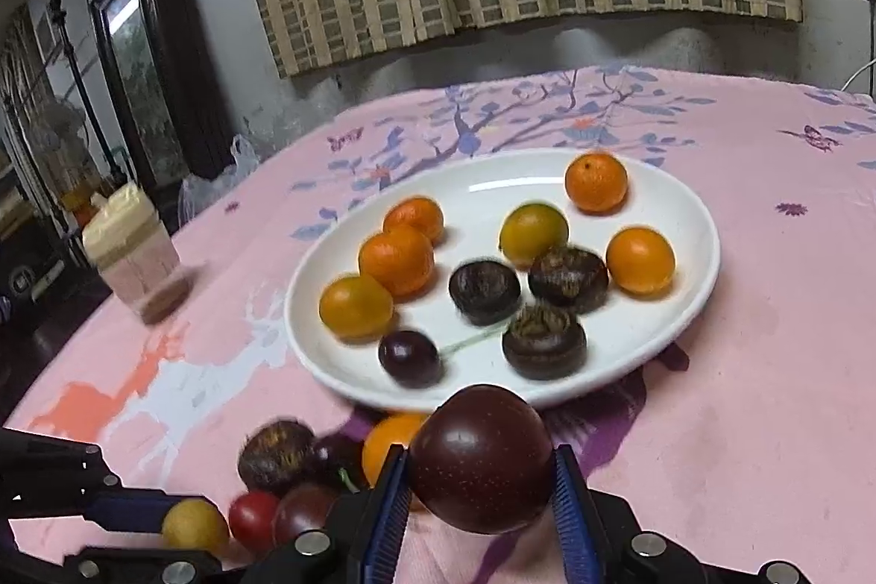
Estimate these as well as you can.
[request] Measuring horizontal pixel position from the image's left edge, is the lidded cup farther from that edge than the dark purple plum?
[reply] no
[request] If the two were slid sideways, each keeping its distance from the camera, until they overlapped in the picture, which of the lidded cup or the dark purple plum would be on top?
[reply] the dark purple plum
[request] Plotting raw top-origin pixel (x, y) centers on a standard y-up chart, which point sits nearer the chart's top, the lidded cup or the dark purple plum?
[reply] the dark purple plum
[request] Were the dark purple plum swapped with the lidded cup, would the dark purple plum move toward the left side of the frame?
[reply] yes
